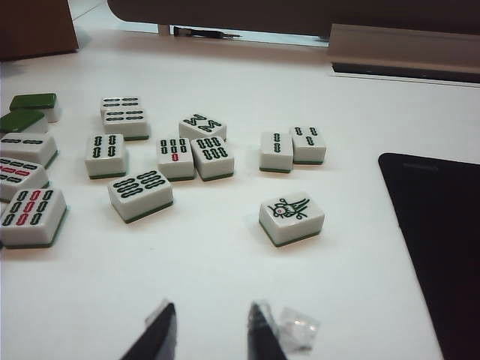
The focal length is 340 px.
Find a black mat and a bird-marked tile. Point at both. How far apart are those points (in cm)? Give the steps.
Black mat: pixel (442, 248), depth ≈ 27.3 cm
Bird-marked tile: pixel (292, 217), depth ≈ 26.4 cm
Difference across the image ≈ 12.3 cm
Depth difference = 27.3 − 26.4 = 0.9 cm
Straight-line distance = √(difference across the image² + depth difference²) = √(12.3² + 0.9²) = 12.3 cm
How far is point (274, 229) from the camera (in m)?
0.259
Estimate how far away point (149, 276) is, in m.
0.238
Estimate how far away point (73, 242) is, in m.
0.257
